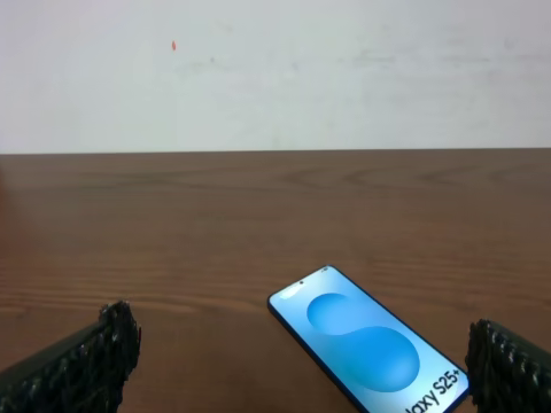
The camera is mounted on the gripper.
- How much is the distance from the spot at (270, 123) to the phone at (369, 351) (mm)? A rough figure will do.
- 413 millimeters
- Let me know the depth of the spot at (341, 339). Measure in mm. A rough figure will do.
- 282 millimeters
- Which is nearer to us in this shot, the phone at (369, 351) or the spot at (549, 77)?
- the phone at (369, 351)
